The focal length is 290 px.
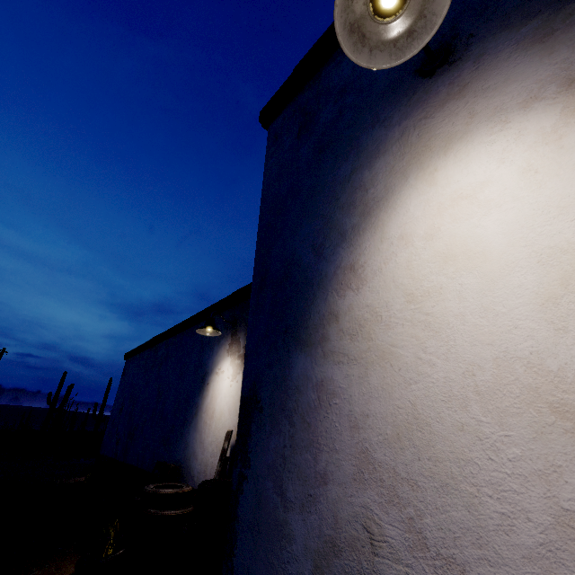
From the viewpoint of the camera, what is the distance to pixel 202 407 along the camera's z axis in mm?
5531

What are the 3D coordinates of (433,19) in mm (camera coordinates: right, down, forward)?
(615, -1130, 1212)

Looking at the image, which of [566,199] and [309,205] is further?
[309,205]

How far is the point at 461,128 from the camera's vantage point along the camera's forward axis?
1.33m

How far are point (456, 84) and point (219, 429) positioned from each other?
17.1ft

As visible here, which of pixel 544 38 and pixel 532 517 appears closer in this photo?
pixel 532 517

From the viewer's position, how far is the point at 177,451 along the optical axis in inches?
225

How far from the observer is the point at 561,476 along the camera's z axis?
75 cm

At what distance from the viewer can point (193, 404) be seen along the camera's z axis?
5.84 metres

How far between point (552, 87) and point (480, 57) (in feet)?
1.51

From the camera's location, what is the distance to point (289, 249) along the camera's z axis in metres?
2.08

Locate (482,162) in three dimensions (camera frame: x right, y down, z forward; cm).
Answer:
(81, -52, 120)

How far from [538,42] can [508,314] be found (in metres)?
1.16

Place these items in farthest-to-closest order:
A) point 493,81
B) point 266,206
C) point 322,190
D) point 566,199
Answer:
point 266,206 > point 322,190 > point 493,81 > point 566,199

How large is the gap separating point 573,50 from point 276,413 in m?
2.04

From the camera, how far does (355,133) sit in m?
1.94

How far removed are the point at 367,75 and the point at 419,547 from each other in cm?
263

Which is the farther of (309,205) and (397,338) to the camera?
(309,205)

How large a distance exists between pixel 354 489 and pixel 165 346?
8.11 metres

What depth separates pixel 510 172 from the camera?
110cm

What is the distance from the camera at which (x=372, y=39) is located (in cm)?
132

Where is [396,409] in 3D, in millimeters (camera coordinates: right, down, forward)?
(430, 480, 1133)

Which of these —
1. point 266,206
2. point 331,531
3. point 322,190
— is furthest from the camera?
point 266,206
